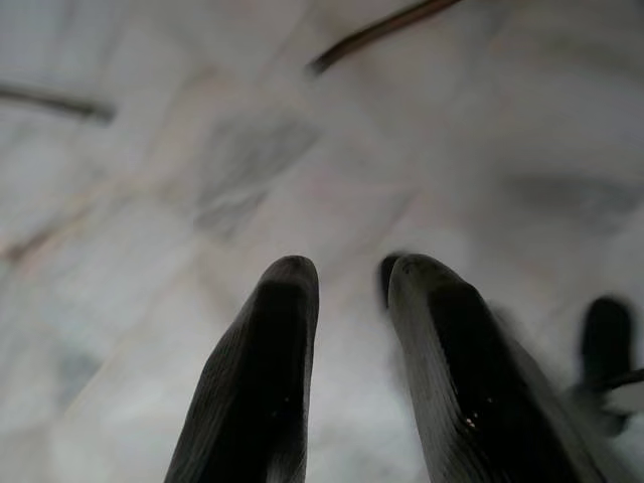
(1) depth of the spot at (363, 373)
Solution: About 62.9cm.
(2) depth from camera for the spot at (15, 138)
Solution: Around 78.5cm.
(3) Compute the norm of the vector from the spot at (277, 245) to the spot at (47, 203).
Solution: Estimated: 46.7cm.
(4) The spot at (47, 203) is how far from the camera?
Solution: It's roughly 76.7cm from the lens.
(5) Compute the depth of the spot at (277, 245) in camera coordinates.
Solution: About 65.5cm.
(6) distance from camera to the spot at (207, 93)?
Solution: Depth: 74.5cm.
